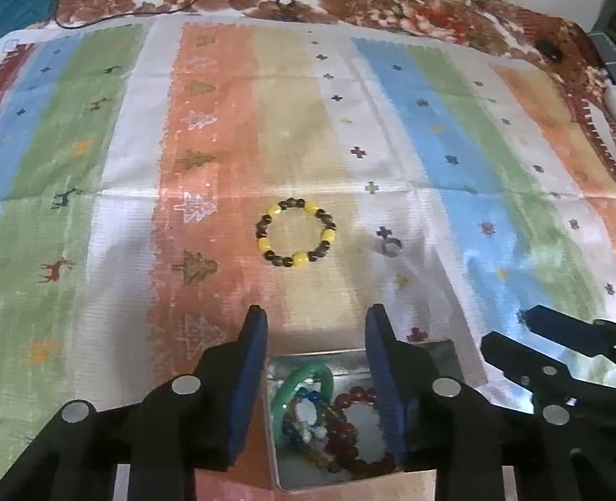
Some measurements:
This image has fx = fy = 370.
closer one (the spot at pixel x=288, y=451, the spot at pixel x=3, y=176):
The spot at pixel x=288, y=451.
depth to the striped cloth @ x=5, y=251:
28 centimetres.
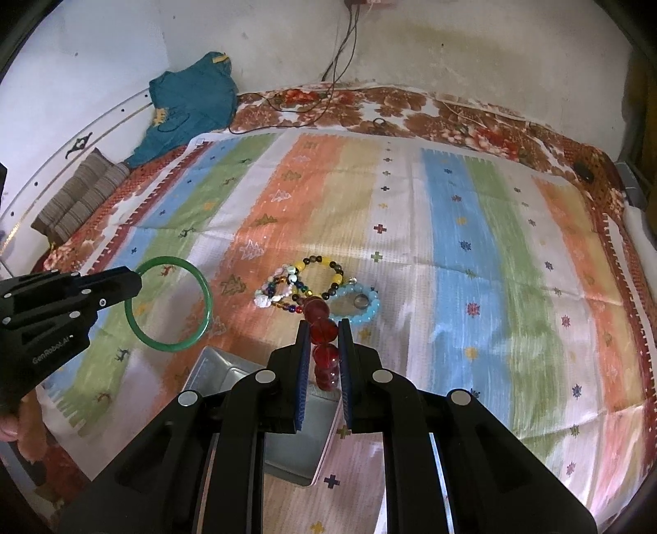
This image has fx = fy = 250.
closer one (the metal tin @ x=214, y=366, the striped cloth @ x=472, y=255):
The metal tin.
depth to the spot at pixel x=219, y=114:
72 centimetres.
